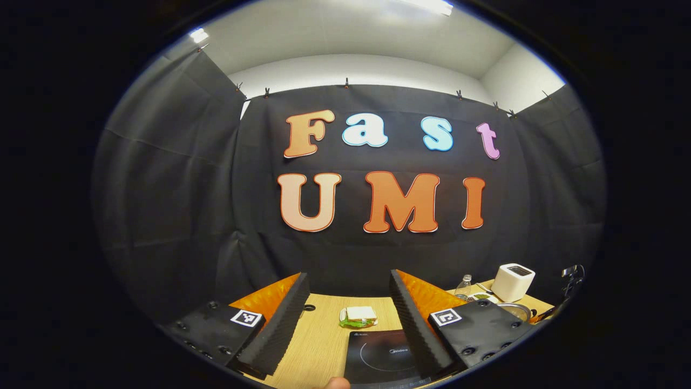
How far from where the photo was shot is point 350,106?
2.931ft

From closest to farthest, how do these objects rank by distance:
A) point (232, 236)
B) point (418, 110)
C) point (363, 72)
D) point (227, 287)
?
point (227, 287) < point (232, 236) < point (418, 110) < point (363, 72)

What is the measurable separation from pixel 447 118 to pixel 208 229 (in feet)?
4.643

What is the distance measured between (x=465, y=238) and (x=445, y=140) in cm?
59.8

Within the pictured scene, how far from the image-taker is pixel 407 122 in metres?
0.827

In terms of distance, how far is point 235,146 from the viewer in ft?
2.737

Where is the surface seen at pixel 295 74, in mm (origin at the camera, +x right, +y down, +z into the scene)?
(-413, -1137, 1037)

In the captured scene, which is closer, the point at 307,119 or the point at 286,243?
the point at 286,243

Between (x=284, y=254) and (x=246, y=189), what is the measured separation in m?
0.449

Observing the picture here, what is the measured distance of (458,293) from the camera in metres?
0.406

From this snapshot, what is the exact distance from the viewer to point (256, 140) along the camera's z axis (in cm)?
91.4

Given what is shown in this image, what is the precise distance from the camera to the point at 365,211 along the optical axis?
0.767 metres

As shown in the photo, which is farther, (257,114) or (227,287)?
(257,114)

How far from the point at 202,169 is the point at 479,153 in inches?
56.50

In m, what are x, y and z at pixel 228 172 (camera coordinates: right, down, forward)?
(-0.628, -0.143, 0.766)

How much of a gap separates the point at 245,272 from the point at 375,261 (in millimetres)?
673

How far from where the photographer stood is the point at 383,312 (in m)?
0.513

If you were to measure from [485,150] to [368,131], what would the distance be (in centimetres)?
73.3

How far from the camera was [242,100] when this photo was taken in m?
0.881

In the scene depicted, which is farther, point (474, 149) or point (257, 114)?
point (257, 114)

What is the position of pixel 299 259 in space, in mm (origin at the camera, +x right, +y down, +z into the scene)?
(-226, 354, 776)

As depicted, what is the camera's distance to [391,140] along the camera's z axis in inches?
32.12

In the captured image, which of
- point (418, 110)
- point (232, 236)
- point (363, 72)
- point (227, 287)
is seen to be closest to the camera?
point (227, 287)
